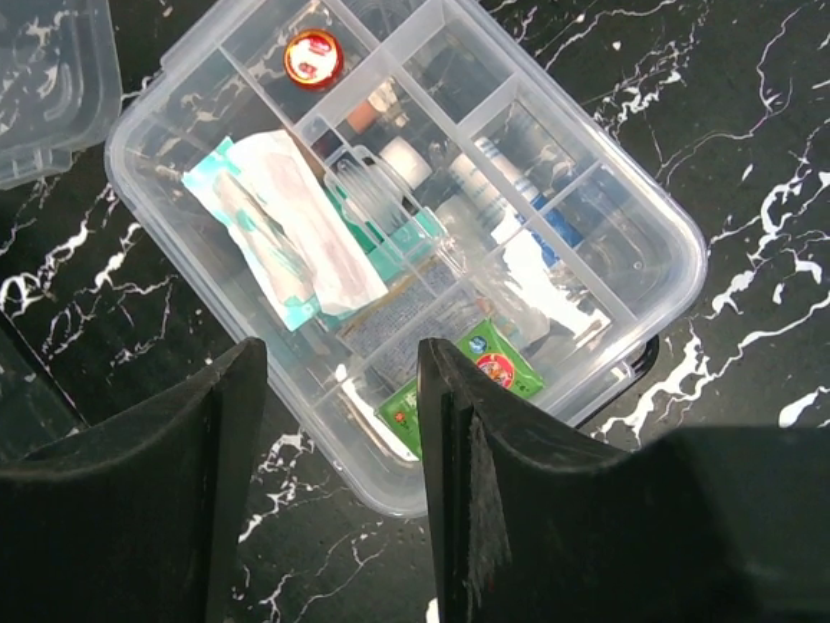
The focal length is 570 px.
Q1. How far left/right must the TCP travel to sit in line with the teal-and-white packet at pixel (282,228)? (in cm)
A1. left by 2.8

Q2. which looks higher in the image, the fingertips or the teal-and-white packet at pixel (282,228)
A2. the teal-and-white packet at pixel (282,228)

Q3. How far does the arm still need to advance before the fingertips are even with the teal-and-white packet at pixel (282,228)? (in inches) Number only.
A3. 3.5

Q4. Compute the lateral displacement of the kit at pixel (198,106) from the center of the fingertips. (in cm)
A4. left by 6.6

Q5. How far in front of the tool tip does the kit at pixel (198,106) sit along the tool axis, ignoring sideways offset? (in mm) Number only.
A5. 139

